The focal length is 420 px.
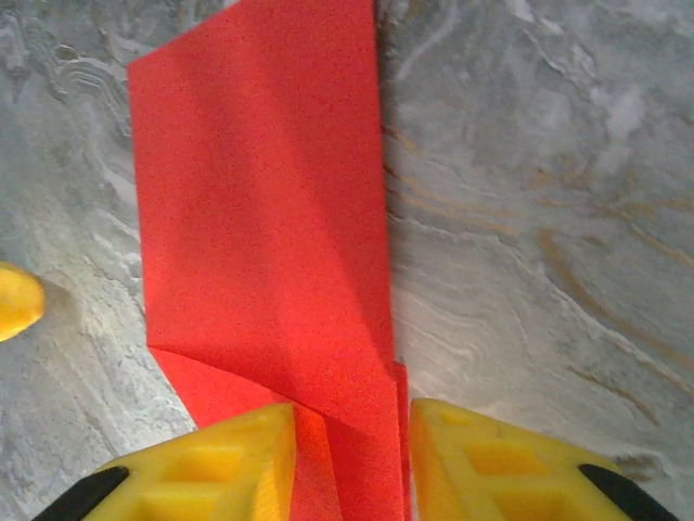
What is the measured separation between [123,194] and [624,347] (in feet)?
0.528

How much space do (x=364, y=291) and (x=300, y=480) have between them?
0.194 feet

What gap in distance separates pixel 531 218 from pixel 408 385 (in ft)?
0.163

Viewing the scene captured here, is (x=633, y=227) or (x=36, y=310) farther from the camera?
(x=36, y=310)

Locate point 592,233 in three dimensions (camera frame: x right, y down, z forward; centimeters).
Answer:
(5.0, -0.6, 8.6)

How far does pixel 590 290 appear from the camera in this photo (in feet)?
0.284

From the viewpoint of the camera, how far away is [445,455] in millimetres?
66

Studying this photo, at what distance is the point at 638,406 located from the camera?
84 mm

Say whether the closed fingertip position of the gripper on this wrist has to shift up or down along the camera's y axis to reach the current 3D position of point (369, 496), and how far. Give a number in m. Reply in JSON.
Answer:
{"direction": "down", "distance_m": 0.026}

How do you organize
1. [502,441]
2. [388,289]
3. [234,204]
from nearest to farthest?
[502,441], [388,289], [234,204]

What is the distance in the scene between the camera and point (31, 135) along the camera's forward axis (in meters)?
0.182

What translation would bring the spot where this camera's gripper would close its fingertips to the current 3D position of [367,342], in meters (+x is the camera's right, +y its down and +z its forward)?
(0.004, -0.015, 0.014)

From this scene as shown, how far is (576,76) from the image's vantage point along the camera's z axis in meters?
0.086

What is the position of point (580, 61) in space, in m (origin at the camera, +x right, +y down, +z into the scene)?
(0.047, -0.041, 0.085)

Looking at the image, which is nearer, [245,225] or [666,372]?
[666,372]

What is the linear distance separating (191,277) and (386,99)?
8.3 centimetres

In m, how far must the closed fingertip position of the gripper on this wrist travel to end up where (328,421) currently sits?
0.023

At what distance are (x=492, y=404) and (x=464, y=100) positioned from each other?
7.0 centimetres

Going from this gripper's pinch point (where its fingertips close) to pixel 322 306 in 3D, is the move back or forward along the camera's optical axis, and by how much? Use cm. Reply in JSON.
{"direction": "forward", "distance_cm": 2.0}

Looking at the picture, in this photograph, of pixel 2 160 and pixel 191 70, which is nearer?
pixel 191 70

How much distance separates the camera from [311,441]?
117 mm

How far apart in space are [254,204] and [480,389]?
3.08 inches

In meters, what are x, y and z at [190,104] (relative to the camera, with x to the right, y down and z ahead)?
(-0.050, -0.049, 0.133)

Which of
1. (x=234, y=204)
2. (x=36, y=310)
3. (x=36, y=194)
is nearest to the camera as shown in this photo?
(x=234, y=204)

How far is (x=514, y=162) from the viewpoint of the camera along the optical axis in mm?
92

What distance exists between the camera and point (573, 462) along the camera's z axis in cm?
6.3

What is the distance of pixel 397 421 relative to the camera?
0.104 metres
